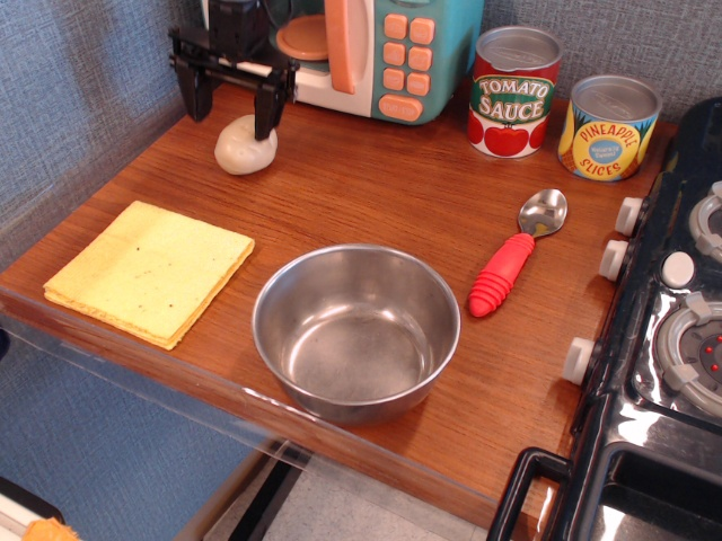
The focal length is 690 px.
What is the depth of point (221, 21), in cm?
48.0
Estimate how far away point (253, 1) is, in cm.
46.6
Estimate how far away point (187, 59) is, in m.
0.51
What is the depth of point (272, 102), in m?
0.51
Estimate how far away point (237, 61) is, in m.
0.50
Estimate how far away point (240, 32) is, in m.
0.48
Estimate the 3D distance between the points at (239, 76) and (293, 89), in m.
0.04
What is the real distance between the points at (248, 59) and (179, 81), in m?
0.06
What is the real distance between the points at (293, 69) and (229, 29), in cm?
5.2
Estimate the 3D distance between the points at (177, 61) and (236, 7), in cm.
7.0
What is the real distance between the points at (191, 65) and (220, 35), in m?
0.04
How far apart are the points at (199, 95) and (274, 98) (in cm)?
6.9
